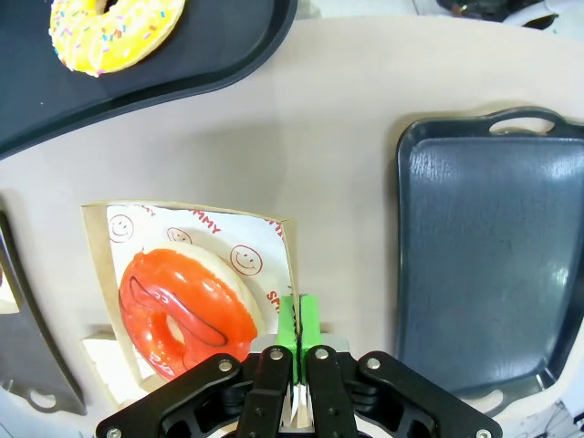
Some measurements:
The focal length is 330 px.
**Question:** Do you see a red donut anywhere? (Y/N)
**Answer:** Y

